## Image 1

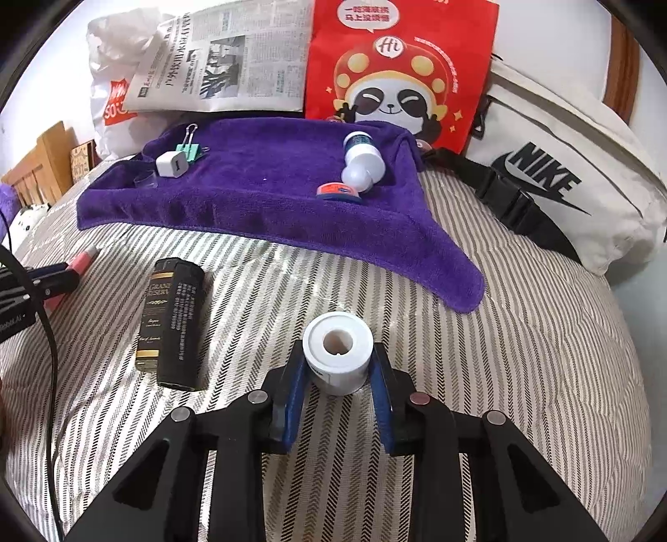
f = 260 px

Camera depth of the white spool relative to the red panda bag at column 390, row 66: closer.
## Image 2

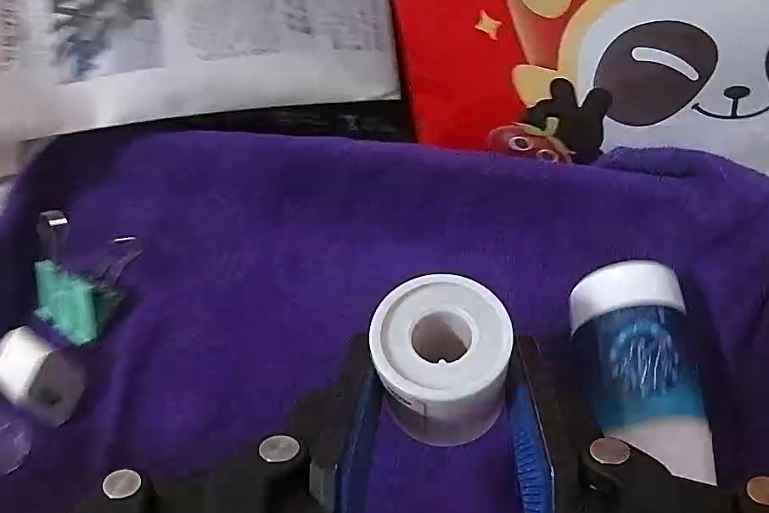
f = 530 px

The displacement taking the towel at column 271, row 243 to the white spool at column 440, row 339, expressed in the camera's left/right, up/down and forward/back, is 6.7cm to the right, 1.6cm down and 8.8cm back.
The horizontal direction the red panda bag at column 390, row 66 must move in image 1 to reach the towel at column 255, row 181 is left.
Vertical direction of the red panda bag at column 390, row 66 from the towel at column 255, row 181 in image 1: up
